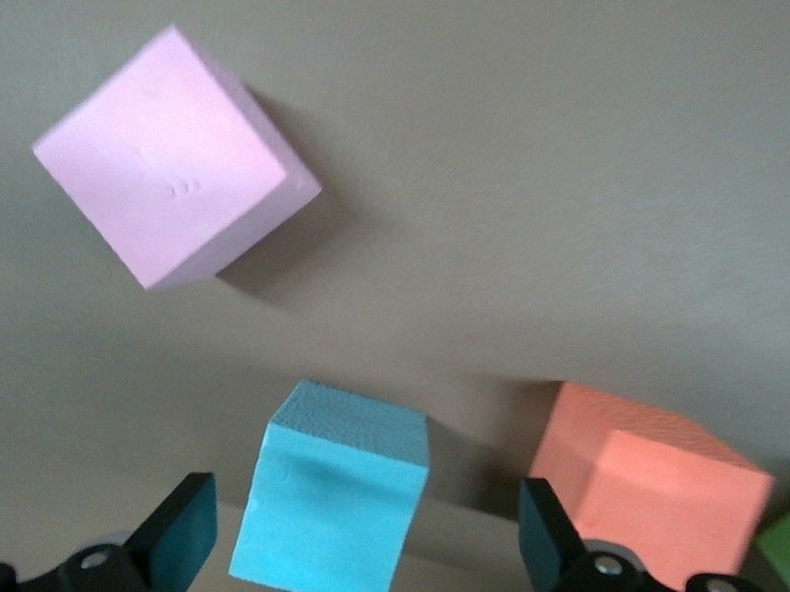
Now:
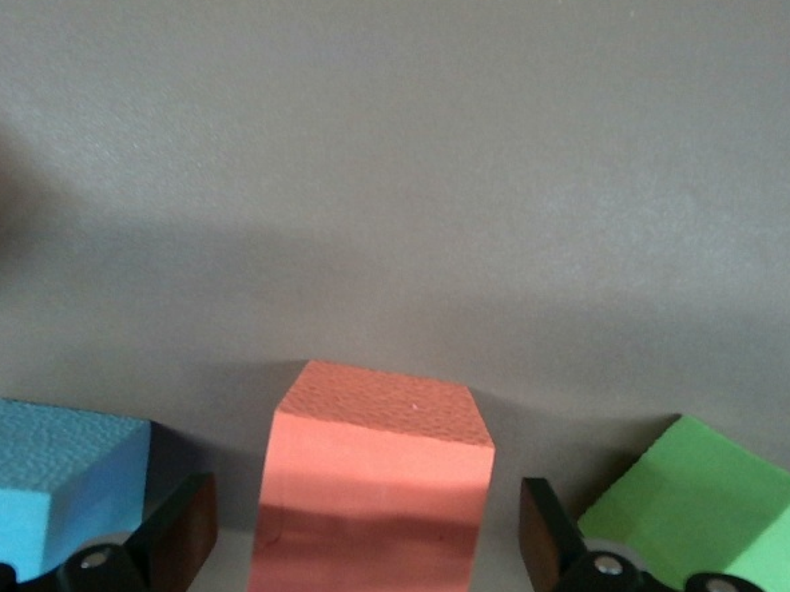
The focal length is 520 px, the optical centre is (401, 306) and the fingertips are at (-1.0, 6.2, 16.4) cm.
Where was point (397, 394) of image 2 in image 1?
[657, 421]
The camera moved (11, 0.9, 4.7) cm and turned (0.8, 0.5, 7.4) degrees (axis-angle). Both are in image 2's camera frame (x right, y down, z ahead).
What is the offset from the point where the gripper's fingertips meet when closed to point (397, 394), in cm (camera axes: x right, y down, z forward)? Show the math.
Same point in image 1: (657, 421)
Lens distortion: small
Without the rotation = (657, 421) rotated by (-0.8, -0.5, -7.4) degrees = (665, 394)
Disparity in x = 665 - 397 = 268 px
Pixels from centre = 665 - 401 = 264 px
Depth = (focal length · move right - pixels from centre · move ahead) / disparity = (520 · 11 - 264 · 4.7) / 268 = (5720 - 1240.8) / 268 = 4479.2 / 268 = 16.7 cm
Right of the camera = (x - centre x) · depth / focal length = (397 - 401) · 16.7 / 520 = -0.1 cm
Down from the camera = (y - centre y) · depth / focal length = (394 - 306) · 16.7 / 520 = 2.8 cm
Offset = (right, down, depth) - fingertips = (-0.1, 2.8, 16.7) - (-1.0, 6.2, 16.4) = (0.9, -3.4, 0.3) cm
Is that point where the fingertips would close? no
